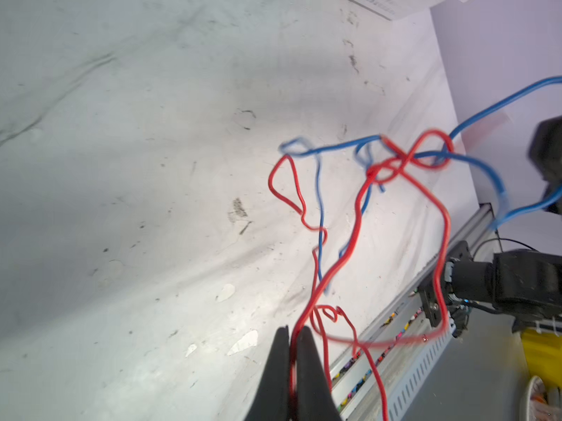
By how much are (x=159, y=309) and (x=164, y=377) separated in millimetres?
46

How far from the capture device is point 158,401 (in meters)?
0.177

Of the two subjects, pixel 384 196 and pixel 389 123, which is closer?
pixel 384 196

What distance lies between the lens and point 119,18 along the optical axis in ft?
0.622

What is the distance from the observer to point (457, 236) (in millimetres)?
468

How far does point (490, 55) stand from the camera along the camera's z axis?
0.503 metres

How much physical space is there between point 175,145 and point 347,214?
8.11 inches

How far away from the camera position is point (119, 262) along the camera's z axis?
17.4 centimetres

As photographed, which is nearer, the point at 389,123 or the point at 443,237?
the point at 389,123

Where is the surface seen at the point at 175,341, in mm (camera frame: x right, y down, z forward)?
(-79, 93, 186)

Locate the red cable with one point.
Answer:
(358, 215)

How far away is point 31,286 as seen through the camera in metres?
0.151

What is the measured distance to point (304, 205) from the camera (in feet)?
0.872

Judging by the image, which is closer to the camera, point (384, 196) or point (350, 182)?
point (350, 182)

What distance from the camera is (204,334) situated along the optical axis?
19.8 centimetres

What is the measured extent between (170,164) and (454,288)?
18.29 inches

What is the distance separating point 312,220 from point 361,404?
217 mm

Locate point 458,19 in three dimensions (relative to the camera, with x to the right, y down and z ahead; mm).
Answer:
(414, -416, 523)
